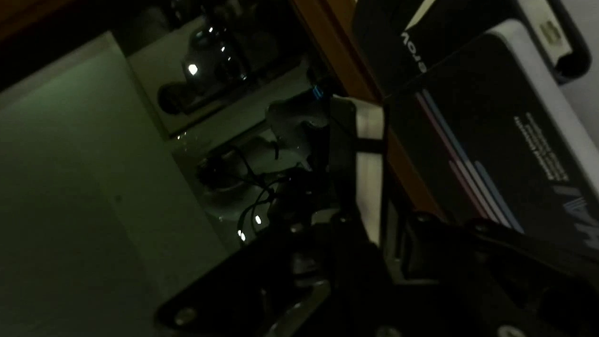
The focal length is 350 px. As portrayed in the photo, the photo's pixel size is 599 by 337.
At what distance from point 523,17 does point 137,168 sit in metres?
4.186

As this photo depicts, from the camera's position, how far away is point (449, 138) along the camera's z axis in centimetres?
25.9

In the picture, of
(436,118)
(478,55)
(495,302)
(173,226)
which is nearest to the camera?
(495,302)

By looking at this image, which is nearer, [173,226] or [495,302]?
[495,302]

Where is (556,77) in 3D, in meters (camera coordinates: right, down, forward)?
(0.117, -0.042, 0.157)

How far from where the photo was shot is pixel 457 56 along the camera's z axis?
0.629 feet

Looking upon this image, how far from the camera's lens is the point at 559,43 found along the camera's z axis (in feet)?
0.506

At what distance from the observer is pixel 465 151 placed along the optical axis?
24.6 centimetres

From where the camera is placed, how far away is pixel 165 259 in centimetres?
385.1

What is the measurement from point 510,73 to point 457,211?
7.43 inches

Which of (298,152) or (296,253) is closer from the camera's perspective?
(296,253)

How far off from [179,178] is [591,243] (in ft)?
13.410

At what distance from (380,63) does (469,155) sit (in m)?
0.135

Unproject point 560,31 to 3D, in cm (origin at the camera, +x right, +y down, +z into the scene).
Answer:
(11.6, -6.1, 15.4)

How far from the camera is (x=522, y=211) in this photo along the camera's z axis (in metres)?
0.222

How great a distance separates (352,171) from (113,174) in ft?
13.984

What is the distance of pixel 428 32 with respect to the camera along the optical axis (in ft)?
0.755

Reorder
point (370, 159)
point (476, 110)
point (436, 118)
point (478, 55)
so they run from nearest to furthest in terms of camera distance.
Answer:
point (370, 159)
point (478, 55)
point (476, 110)
point (436, 118)

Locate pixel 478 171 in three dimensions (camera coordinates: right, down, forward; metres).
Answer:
(0.127, 0.002, 0.245)

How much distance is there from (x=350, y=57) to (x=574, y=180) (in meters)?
0.289

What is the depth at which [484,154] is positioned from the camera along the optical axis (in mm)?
224

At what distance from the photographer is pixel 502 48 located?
158 millimetres

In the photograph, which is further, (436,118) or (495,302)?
(436,118)
